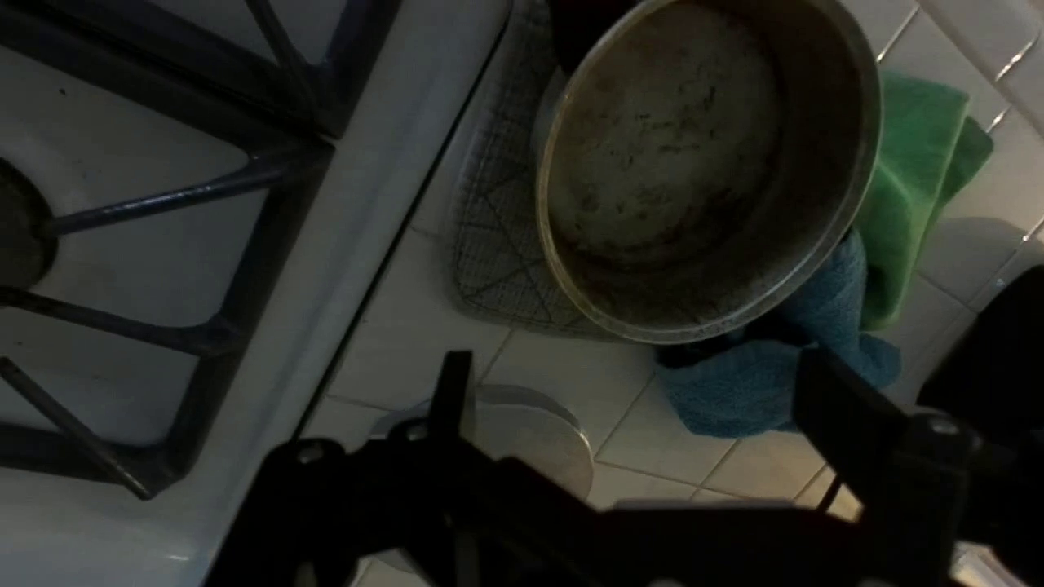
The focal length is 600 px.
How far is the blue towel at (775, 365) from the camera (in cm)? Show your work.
True size ≈ 12.3 cm
Edge pixels: (684, 422), (859, 314)
Size in the image = √((859 - 684)² + (422 - 314)²) = 206 px
Depth = focal length × true size / size in the image = 600 × 12.3 / 206 = 35.8 cm
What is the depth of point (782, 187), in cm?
32.5
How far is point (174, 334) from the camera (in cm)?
30.7
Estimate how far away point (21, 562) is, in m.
0.352
